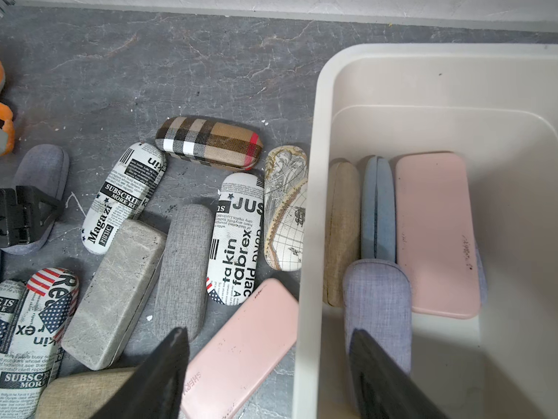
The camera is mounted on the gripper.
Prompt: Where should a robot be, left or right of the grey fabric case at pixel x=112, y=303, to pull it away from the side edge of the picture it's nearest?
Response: right

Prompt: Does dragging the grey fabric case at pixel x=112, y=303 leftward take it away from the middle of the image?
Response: yes

